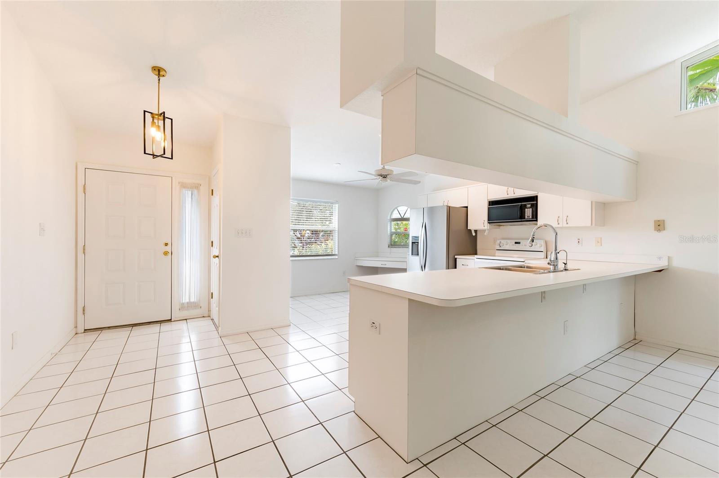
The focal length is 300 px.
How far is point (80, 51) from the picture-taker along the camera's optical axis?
7.75 feet

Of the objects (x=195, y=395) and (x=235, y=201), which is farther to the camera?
(x=235, y=201)

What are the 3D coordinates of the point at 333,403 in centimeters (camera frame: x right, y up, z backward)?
(-18, -114, -210)

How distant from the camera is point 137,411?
6.56 ft

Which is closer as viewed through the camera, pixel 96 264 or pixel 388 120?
pixel 388 120

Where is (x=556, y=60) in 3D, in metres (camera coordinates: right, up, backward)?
(1.54, 1.40, -2.38)

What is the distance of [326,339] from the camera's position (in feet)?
11.5

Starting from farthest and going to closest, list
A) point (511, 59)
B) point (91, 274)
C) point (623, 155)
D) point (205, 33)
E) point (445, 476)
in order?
1. point (91, 274)
2. point (623, 155)
3. point (511, 59)
4. point (205, 33)
5. point (445, 476)

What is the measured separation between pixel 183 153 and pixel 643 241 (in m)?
5.91

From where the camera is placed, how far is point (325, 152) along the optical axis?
15.7 feet

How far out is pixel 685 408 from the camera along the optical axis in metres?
2.04

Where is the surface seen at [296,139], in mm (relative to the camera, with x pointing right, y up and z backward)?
(-897, 1417, -4309)

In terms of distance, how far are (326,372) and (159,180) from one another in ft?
11.6

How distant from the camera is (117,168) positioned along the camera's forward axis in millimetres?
3979

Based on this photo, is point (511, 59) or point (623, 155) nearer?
point (511, 59)

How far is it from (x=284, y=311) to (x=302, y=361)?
123 centimetres

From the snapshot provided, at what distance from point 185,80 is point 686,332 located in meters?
5.57

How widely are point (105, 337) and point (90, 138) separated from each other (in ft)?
8.23

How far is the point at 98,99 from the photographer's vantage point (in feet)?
10.2

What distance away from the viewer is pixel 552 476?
144cm

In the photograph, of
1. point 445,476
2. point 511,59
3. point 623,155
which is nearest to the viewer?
point 445,476

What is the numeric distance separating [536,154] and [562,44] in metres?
1.01

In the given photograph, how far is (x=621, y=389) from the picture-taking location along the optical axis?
7.48ft
